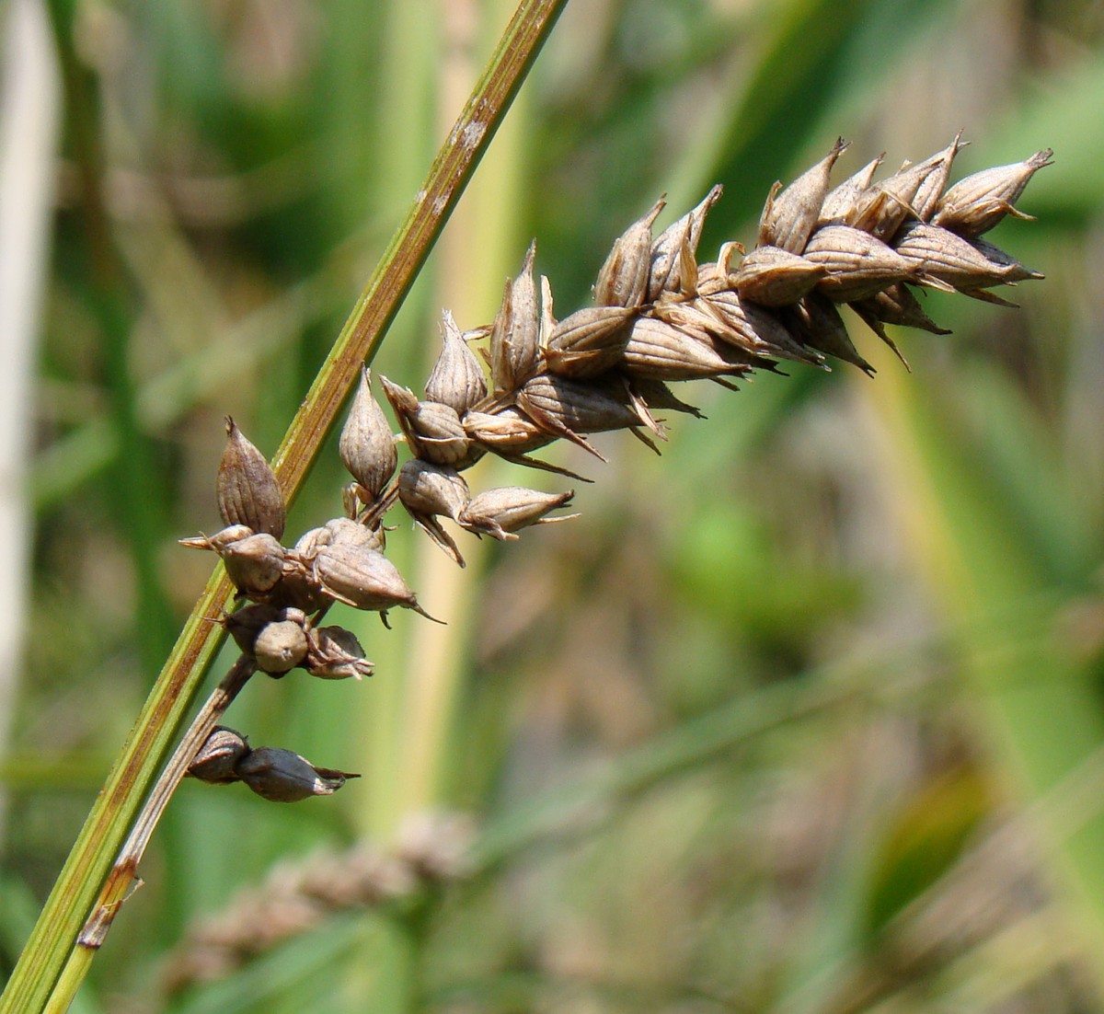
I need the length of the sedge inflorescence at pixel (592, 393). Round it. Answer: About 0.03 m.
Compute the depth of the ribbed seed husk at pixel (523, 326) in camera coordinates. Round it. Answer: About 0.06 m.
